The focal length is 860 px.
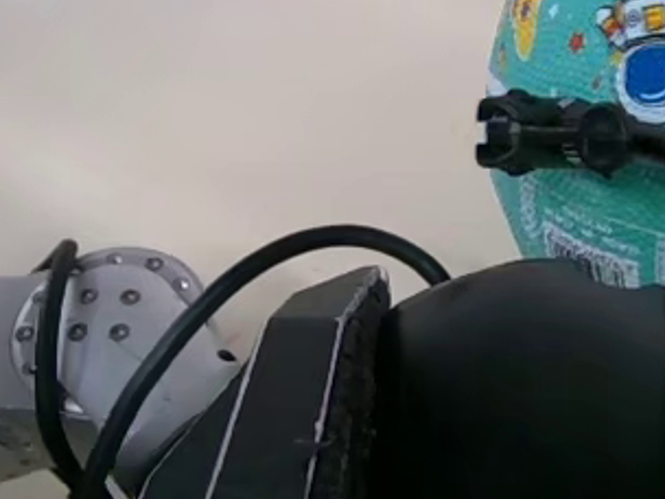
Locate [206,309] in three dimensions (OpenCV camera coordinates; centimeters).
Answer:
(-3.2, 1.6, 23.2)

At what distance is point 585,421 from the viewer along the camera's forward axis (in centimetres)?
7.5

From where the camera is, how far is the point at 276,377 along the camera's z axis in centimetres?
7.2

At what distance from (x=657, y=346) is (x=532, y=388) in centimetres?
1.4

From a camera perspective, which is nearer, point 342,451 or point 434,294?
point 342,451

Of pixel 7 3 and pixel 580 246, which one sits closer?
pixel 580 246

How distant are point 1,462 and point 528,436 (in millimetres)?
230

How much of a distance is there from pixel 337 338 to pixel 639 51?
0.514ft

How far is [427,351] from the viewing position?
8.5 cm

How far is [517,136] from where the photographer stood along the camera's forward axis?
0.194 meters

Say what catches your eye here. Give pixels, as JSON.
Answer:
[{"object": "needle", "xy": [556, 132]}]

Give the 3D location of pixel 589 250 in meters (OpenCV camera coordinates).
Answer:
(0.064, 0.000, 0.207)

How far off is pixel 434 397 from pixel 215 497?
0.026 metres

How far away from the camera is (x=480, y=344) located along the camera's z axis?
0.083m

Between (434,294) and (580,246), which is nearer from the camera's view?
(434,294)

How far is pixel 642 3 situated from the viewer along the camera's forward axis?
203mm

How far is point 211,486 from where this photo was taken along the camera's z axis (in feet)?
0.209

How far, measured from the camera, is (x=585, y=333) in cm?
8.2
